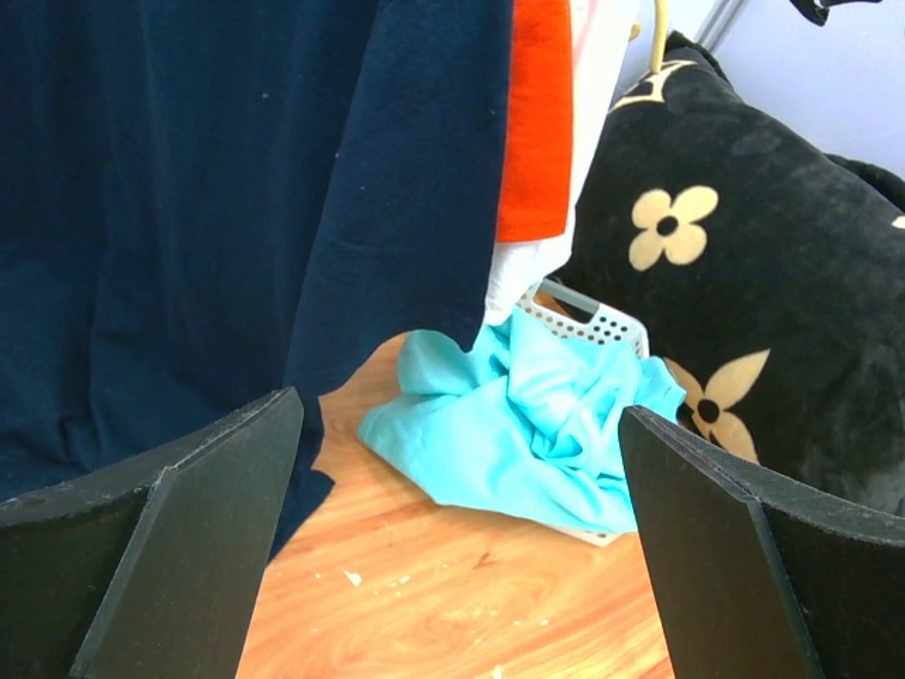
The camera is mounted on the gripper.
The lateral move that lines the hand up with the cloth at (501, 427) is 3.1cm to the right.
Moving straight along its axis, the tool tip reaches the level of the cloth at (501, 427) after 16.3cm.
